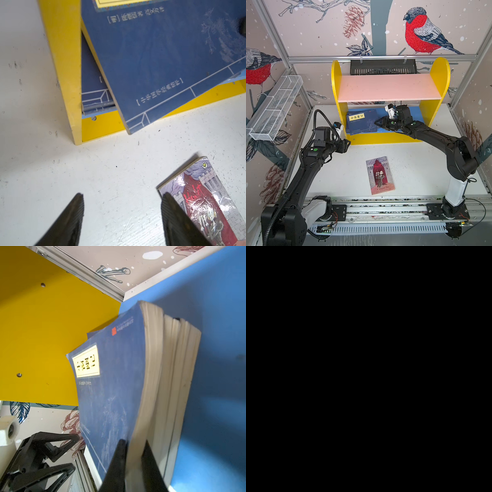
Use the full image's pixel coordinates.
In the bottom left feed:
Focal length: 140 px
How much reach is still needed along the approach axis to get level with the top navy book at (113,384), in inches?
1.5 inches
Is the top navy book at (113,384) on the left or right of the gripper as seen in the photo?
Left
